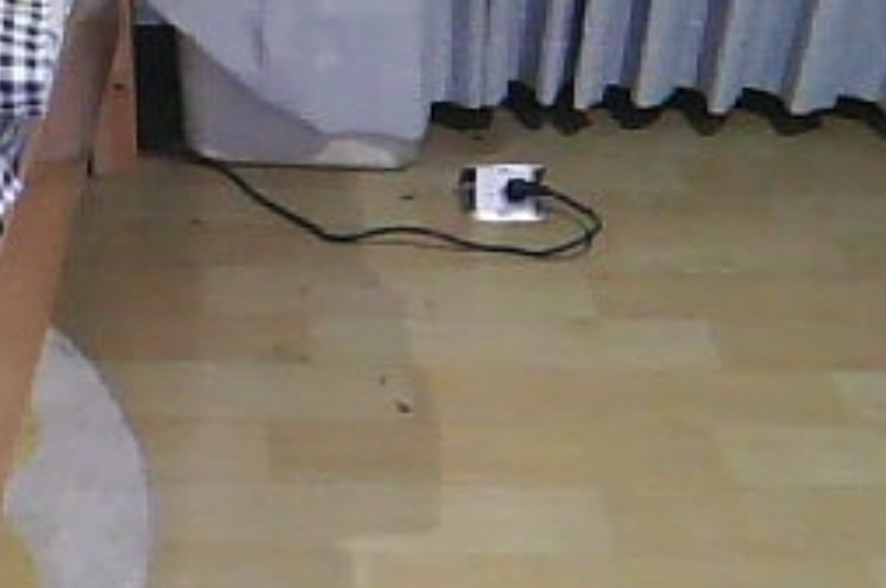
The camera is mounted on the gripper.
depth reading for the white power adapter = 95.8 in
